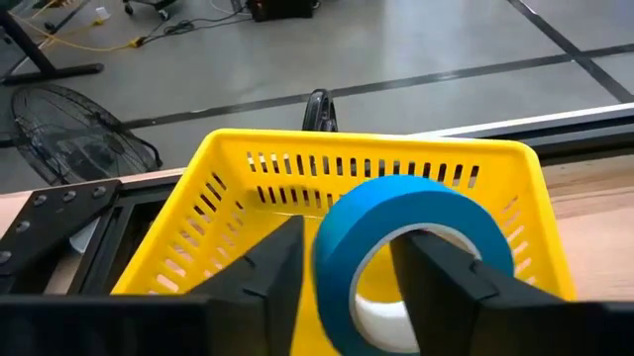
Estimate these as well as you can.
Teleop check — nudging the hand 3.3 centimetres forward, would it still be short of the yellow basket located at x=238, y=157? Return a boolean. true
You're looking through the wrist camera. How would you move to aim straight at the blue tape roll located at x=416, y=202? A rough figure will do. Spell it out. two centimetres to the right / two centimetres up
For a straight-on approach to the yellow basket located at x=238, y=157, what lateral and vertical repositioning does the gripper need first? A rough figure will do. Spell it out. six centimetres to the left / one centimetre up
